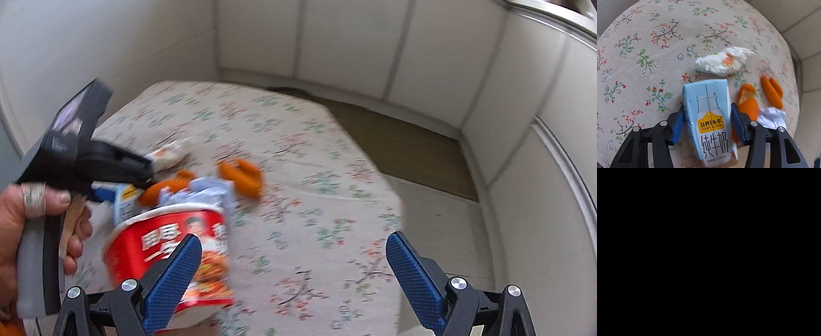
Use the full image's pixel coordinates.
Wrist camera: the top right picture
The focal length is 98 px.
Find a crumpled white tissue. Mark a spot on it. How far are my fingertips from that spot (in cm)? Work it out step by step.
Where the fingertips would meet: pixel (709, 106), depth ≈ 13.1 cm
Crumpled white tissue: pixel (722, 61), depth ≈ 12.4 cm
Forward = object depth - fingertip depth = 12.4 - 13.1 = -0.7 cm
Right of the fingertips ≈ 1.7 cm
Down from the fingertips ≈ -6.0 cm
Straight-line distance = sqrt(forward^2 + right^2 + down^2) = sqrt((-0.7)^2 + 1.7^2 + (-6.0)^2) = 6.3 cm
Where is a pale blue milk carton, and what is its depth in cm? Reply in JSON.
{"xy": [709, 104], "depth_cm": 9.8}
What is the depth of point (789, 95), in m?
0.205
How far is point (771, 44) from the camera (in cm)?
20.6
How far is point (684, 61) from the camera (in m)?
0.137
